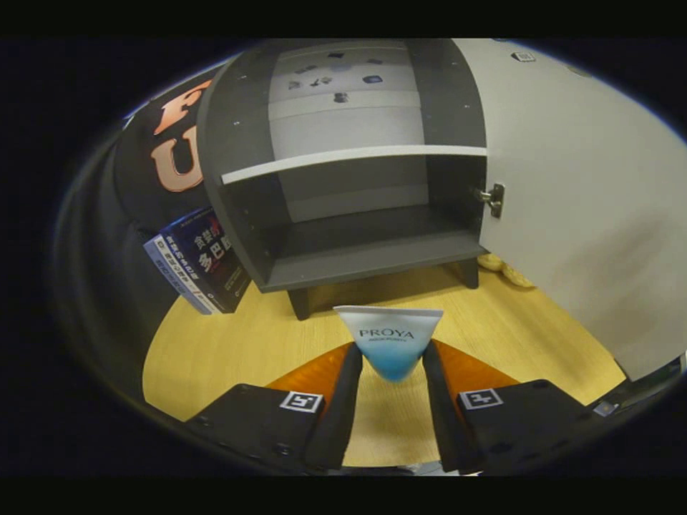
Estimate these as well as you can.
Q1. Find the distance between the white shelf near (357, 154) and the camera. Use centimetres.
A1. It's about 27.6 cm away.

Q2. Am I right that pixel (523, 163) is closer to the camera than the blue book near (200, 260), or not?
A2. Yes

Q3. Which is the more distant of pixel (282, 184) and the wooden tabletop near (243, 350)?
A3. The farther one is pixel (282, 184).

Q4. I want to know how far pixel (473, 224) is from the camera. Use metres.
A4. I'd estimate 0.384 m.

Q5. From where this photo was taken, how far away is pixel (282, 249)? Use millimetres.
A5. That's 454 mm.

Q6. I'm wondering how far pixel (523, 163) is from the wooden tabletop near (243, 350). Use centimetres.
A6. ~55.1 cm

